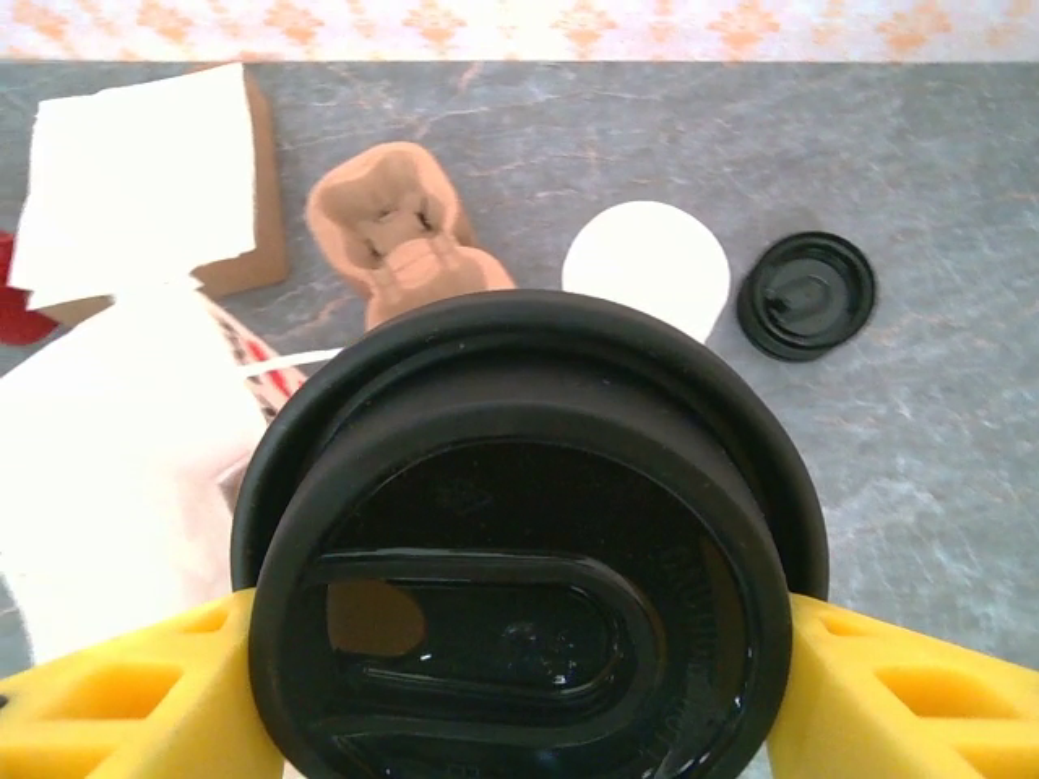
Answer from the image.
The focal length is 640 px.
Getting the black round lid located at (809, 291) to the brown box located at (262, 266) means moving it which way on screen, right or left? Left.
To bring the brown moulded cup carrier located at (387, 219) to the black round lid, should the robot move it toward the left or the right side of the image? Right.
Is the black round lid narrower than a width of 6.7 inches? Yes.
